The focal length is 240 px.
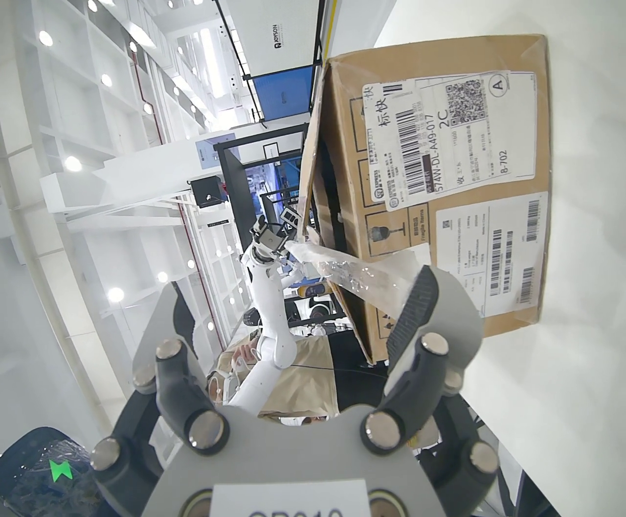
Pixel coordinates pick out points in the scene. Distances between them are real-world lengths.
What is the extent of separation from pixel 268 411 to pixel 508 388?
85.9 centimetres

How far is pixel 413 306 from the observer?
3.60 inches

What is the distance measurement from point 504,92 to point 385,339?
211mm

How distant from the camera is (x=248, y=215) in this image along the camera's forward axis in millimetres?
1031

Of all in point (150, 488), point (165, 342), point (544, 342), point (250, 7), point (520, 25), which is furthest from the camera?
point (250, 7)

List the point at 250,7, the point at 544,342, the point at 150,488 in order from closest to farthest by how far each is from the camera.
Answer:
1. the point at 150,488
2. the point at 544,342
3. the point at 250,7

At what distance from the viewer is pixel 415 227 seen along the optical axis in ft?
0.585

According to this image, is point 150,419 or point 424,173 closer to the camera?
point 150,419

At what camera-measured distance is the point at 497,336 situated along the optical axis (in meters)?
0.270

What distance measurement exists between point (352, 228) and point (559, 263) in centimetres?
17.7

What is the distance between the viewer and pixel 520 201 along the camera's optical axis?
0.176 m

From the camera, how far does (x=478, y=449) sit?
0.202 feet

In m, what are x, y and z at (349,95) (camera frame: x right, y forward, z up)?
(0.027, 0.150, 0.107)

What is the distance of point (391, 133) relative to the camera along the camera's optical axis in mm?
158

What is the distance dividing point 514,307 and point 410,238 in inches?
4.87

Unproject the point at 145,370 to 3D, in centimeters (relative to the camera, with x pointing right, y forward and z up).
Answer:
(-5.3, 7.3, -3.6)

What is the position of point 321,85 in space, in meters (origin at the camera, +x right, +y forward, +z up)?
(0.008, 0.151, 0.114)

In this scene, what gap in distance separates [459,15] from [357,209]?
23.5 centimetres

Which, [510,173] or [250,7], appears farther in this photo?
[250,7]

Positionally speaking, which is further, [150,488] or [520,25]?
[520,25]

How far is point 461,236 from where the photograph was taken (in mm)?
182

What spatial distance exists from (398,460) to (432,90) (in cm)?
19.9

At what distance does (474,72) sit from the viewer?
14.9 cm
